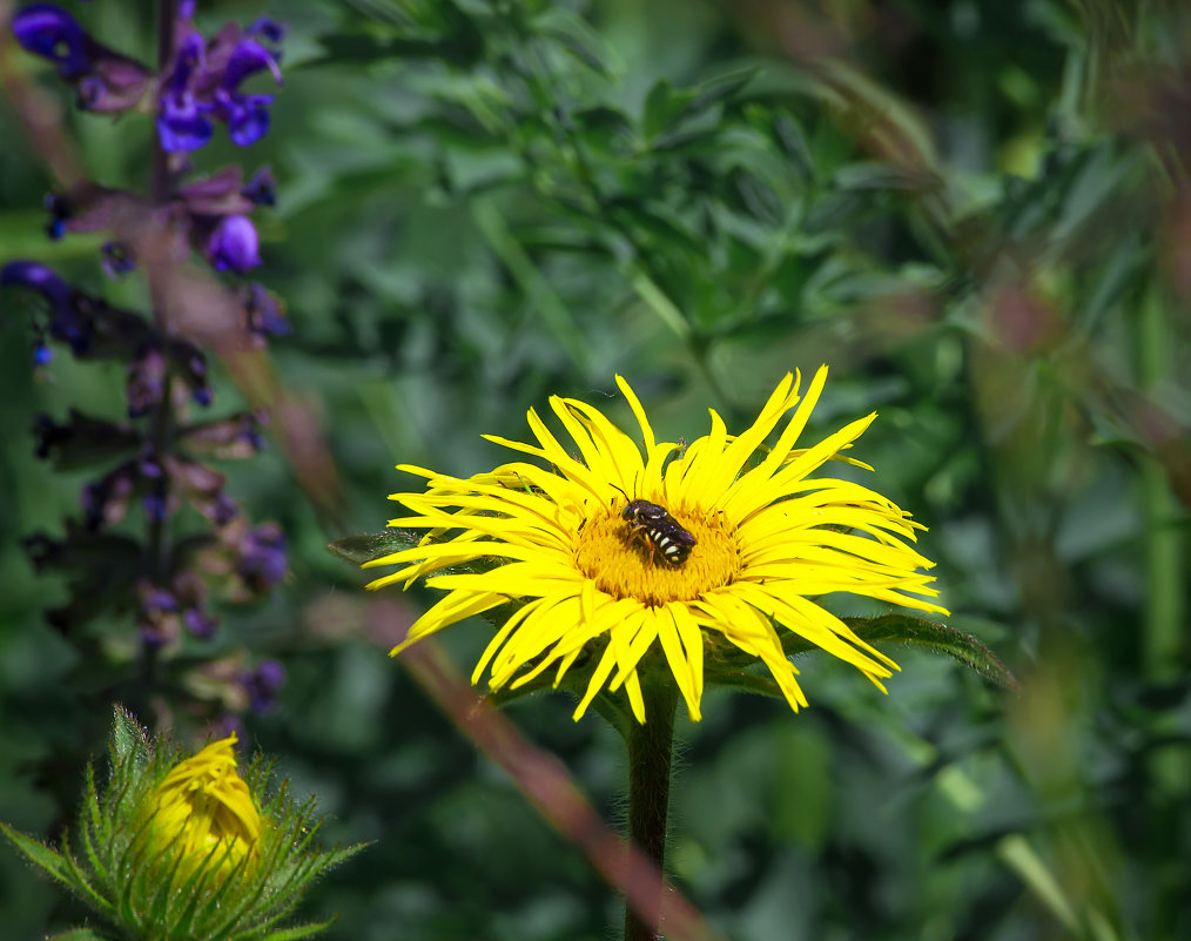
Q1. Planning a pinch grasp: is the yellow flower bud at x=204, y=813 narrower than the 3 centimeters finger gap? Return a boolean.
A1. true

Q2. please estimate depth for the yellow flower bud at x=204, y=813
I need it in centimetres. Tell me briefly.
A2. Its depth is about 22.4 centimeters.

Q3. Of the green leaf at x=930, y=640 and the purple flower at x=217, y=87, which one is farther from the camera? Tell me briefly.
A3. the purple flower

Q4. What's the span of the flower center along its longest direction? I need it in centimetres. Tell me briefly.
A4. It's about 1.9 centimeters long.

